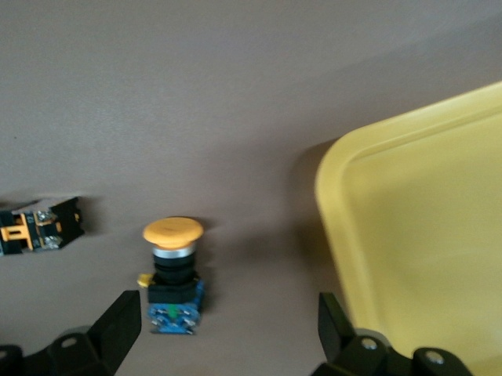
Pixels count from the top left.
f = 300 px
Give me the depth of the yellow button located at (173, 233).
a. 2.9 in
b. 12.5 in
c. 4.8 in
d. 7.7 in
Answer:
d.
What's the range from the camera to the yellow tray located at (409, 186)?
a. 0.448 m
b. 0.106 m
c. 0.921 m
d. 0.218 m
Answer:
d.
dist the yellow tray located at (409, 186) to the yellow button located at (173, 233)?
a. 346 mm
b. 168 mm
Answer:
b.
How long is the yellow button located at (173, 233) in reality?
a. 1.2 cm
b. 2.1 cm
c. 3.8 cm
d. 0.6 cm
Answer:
c.
